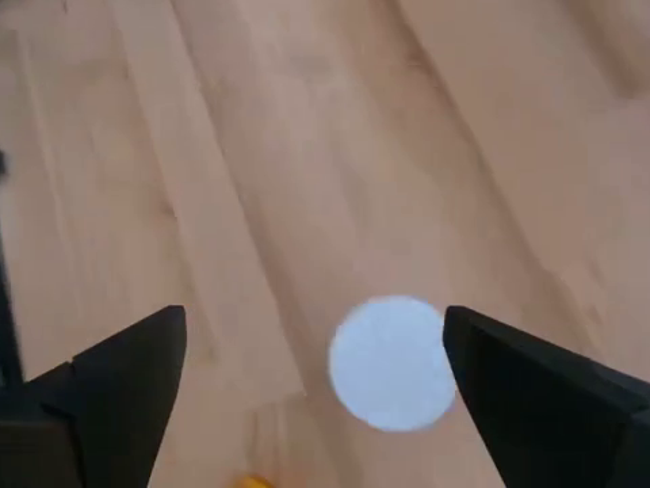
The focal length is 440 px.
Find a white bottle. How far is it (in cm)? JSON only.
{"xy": [393, 365], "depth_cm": 14.7}
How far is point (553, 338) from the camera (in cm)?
21.4
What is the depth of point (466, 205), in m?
0.237
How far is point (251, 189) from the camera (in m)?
0.280
